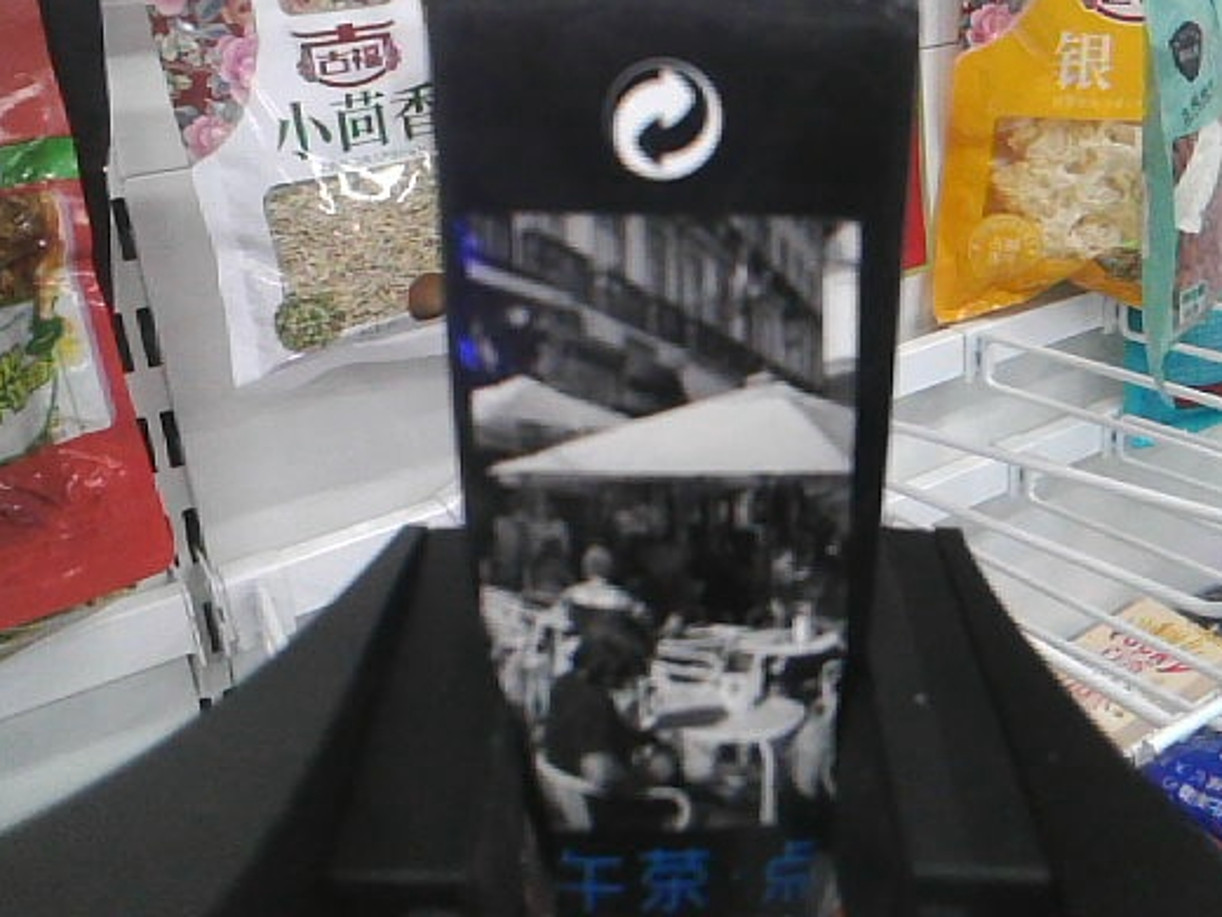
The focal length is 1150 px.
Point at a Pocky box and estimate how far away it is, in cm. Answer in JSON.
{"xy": [675, 92], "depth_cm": 7.0}
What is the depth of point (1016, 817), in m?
0.073
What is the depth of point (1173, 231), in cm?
38.9
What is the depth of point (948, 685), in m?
0.085
